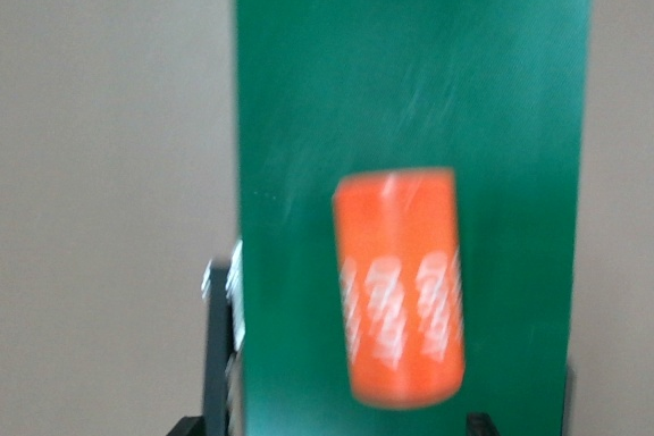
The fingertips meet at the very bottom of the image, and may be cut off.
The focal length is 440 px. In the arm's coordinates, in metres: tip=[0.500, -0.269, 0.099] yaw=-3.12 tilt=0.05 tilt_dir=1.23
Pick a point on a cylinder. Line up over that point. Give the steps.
Cylinder: at (400, 285)
Spot straight below the gripper: (346, 382)
Gap right in the image: about 0.024 m
Gap up in the image: about 0.050 m
Image right, in the arm's axes = (cos(yaw), sin(yaw)) = (cos(-3.12), sin(-3.12)) = (-1.000, -0.022)
Image up, in the arm's axes = (-sin(yaw), cos(yaw)) = (0.022, -1.000)
Move = gap right * image right + gap up * image up = 0.024 * (-1.000, -0.022) + 0.050 * (0.022, -1.000) = (-0.023, -0.051) m
Goal = tip + move = (0.500, -0.269) + (-0.023, -0.051) = (0.477, -0.320) m
Length of the move = sqrt((-0.023)^2 + (-0.051)^2) = 0.056 m
Lined up before the move (within 0.02 m)? 0.056 >= 0.02, so no
